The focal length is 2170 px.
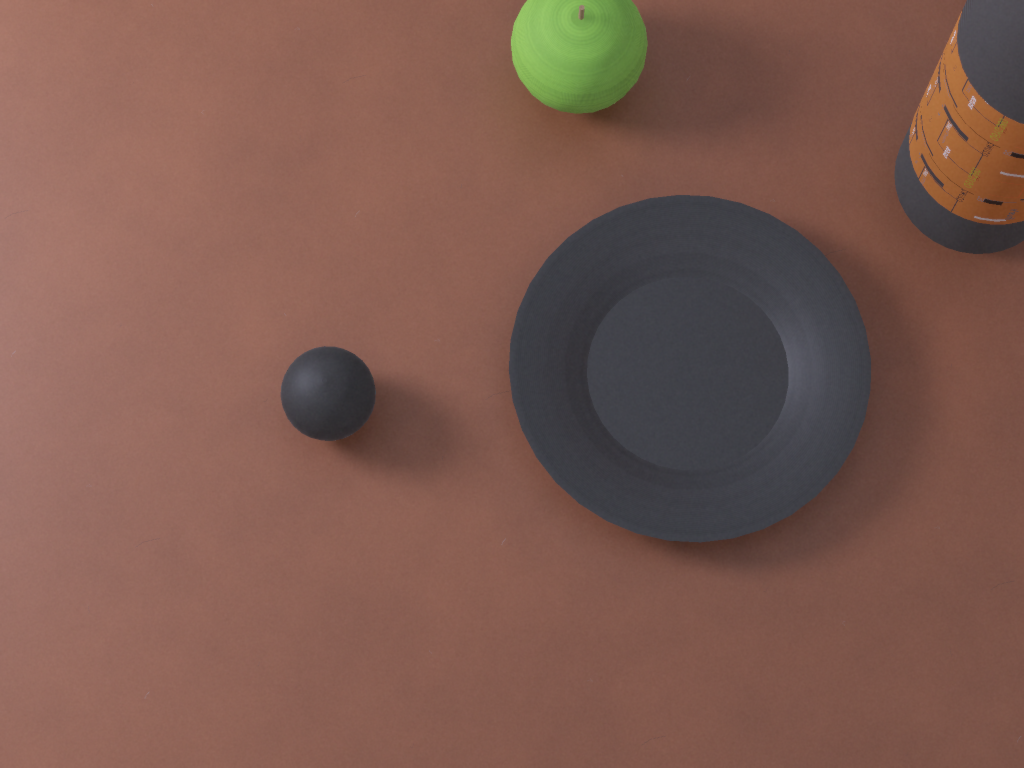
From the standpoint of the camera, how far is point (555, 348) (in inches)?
39.14

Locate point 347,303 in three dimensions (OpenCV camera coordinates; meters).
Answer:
(-0.077, -0.038, 1.012)

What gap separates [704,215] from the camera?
3.308 ft

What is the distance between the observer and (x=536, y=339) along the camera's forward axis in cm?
99.2

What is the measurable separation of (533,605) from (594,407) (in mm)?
95

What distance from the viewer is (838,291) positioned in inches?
39.23

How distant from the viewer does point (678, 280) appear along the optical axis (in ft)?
3.32

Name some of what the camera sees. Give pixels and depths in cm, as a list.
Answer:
- plate (690, 368): 99.9 cm

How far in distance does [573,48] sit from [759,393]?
0.18 m

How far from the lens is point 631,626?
0.97m

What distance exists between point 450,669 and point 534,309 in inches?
6.63

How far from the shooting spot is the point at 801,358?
3.271ft

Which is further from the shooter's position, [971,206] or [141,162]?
[141,162]

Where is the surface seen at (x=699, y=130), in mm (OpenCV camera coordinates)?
(90, -121, 1036)

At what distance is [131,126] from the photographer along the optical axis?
3.400 ft

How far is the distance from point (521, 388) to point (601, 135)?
0.14m
